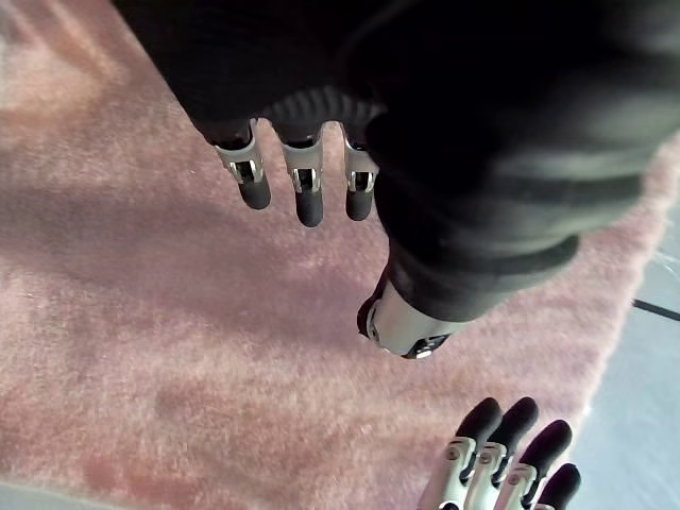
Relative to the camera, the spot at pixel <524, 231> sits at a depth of 6 cm.
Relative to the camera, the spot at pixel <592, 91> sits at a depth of 4 cm.
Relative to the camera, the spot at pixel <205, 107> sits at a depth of 9 cm.
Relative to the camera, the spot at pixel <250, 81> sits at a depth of 8 cm.
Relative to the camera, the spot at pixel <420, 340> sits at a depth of 11 cm.
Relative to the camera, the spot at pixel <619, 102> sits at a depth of 4 cm.
